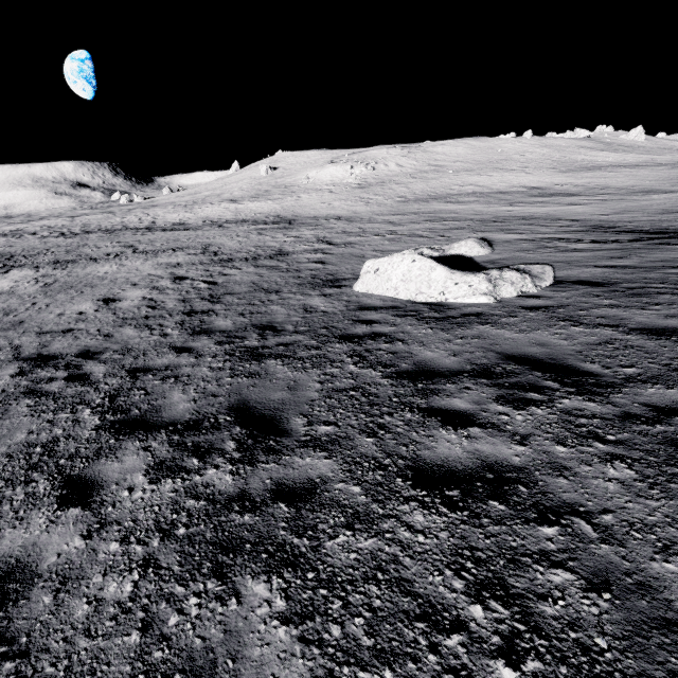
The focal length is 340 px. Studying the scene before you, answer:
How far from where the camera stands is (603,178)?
38125mm

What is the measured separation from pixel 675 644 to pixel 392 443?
2281mm

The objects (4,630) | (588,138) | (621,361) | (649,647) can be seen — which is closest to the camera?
(649,647)

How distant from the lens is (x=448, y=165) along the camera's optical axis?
52.6 meters

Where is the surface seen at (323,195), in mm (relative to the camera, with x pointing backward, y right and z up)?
(-46812, -2121, 19822)

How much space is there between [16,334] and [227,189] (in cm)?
6786

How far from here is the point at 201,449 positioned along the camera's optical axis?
3943mm

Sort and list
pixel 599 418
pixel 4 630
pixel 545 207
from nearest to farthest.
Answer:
pixel 4 630
pixel 599 418
pixel 545 207

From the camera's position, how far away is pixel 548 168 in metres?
45.7

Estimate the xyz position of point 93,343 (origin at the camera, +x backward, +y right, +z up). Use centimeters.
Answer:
(-855, -619, -12)

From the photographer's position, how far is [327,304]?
9.73 m

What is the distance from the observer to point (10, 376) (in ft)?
22.9

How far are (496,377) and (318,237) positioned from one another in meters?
19.4

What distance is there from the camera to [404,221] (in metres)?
26.1

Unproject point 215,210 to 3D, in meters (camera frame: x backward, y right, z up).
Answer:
(-46.00, -16.75, 17.47)

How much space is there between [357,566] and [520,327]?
18.1 ft

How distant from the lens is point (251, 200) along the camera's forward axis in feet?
163

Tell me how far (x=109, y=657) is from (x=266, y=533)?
1.13 meters

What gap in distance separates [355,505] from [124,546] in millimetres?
1950

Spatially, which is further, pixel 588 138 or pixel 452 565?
pixel 588 138

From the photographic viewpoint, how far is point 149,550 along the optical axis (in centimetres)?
275

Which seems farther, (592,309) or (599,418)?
(592,309)

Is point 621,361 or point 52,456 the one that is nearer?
point 52,456
